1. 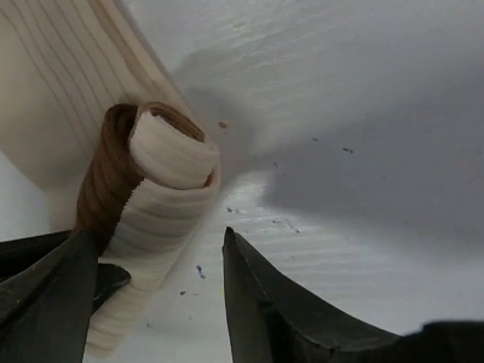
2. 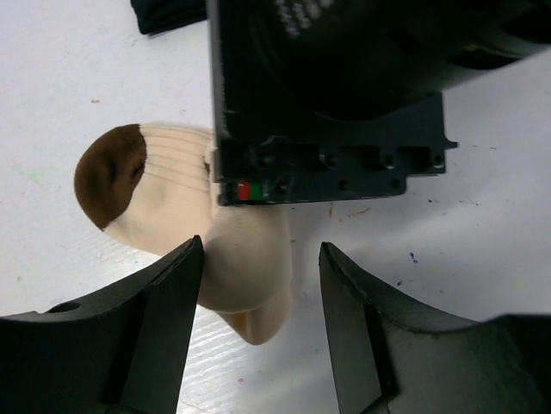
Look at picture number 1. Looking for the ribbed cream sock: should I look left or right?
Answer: Left.
